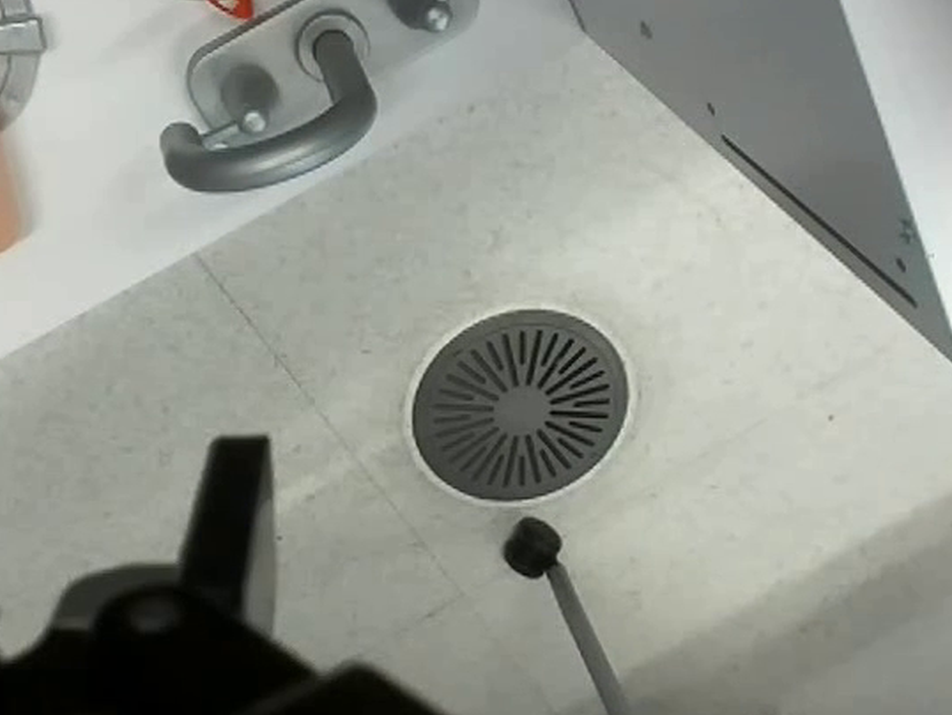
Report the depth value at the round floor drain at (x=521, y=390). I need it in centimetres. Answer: 127.5
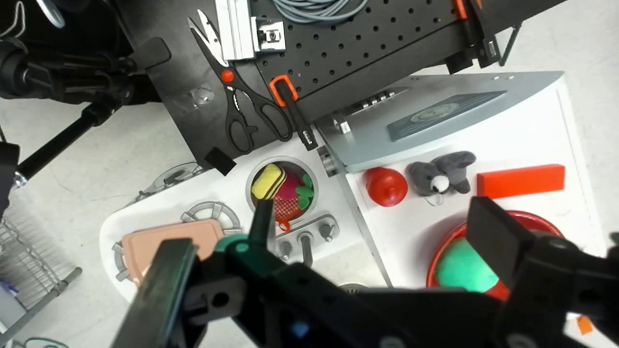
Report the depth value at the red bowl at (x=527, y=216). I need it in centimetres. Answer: 36.7
